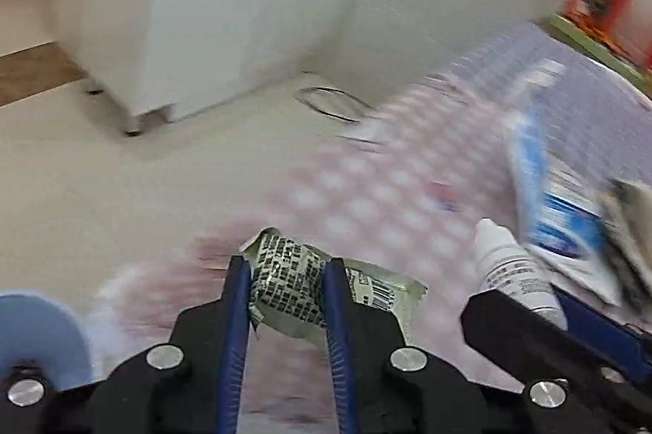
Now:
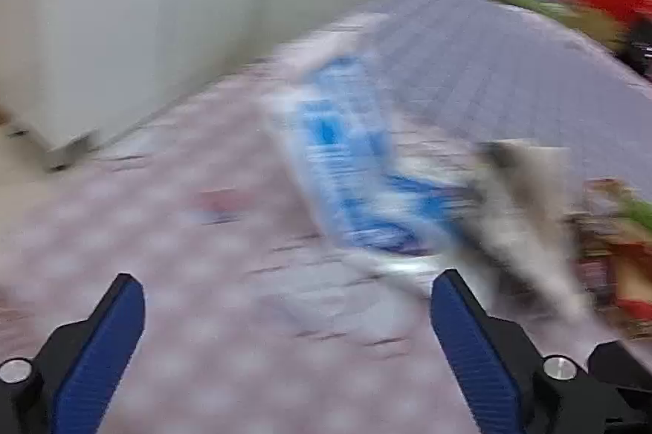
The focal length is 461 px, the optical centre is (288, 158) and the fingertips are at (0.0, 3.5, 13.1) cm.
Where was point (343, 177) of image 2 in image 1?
[535, 189]
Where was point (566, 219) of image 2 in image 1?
out of view
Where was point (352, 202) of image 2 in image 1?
[535, 210]
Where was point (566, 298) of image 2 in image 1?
out of view
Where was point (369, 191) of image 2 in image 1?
[540, 203]
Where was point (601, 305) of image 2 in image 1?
out of view
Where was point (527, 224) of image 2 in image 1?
[636, 250]
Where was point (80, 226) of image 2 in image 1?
[347, 193]
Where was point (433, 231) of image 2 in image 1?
[580, 242]
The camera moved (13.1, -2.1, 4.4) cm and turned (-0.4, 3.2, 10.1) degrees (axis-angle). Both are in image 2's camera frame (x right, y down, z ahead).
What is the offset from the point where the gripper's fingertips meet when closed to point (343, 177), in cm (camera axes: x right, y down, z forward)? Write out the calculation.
Match in image 1: (535, 189)
Lens distortion: too large to triangulate
Depth by eye ≈ 26.7 cm
Right of the camera = (x - centre x) · depth / focal length = (343 - 288) · 26.7 / 461 = 3.2 cm
Down from the camera = (y - centre y) · depth / focal length = (177 - 158) · 26.7 / 461 = 1.1 cm
Offset = (right, down, depth) - fingertips = (3.2, 1.1, 26.7) - (0.0, 3.5, 13.1) = (3.2, -2.4, 13.6) cm
Is that point where the fingertips would close? no
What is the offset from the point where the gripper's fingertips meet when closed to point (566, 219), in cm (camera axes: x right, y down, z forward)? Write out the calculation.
Match in image 1: out of view, so can't triangulate
Depth by eye ≈ 29.8 cm
Right of the camera ≈ 20.8 cm
Down from the camera ≈ 4.6 cm
Offset = (right, down, depth) - fingertips = (20.8, 4.6, 29.8) - (0.0, 3.5, 13.1) = (20.8, 1.1, 16.7) cm
Is that point where the fingertips would close? no
